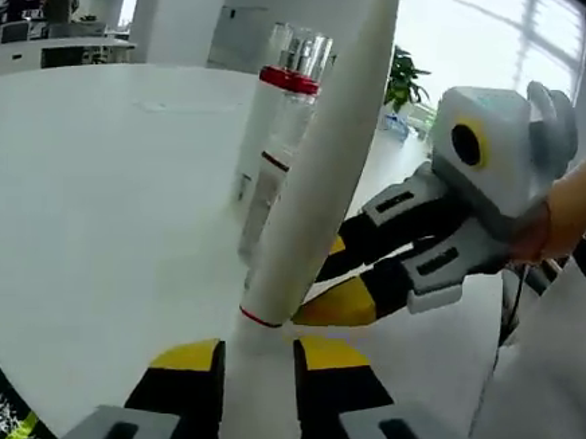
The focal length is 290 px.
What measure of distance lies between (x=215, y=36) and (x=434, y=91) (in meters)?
2.574

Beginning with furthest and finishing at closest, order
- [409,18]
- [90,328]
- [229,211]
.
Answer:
[409,18]
[229,211]
[90,328]

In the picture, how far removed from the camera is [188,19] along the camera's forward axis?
1973 millimetres

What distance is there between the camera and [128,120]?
0.352 m

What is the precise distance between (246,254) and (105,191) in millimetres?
140

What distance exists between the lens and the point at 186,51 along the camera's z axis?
217.3 centimetres

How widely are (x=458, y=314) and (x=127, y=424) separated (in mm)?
281

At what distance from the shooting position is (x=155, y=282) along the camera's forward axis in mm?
161

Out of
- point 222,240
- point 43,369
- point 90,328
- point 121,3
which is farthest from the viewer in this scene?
point 121,3

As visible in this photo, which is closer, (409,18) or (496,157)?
(496,157)

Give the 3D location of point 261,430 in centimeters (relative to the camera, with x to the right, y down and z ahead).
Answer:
(-1.2, 10.4, 11.1)

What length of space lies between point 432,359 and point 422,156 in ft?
2.530

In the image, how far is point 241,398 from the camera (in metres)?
0.123

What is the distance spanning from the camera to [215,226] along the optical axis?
8.99 inches

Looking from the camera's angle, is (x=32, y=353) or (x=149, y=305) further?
(x=149, y=305)

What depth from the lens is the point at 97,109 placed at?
0.357 meters

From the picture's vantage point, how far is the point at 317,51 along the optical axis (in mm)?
180

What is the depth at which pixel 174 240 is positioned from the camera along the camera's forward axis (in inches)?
7.77

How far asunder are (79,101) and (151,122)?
0.182 metres

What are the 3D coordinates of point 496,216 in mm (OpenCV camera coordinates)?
(112, 0, 126)

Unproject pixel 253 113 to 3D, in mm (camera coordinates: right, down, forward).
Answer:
(-28, -79, 200)

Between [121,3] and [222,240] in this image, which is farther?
[121,3]

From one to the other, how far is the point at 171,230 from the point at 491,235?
0.723 ft
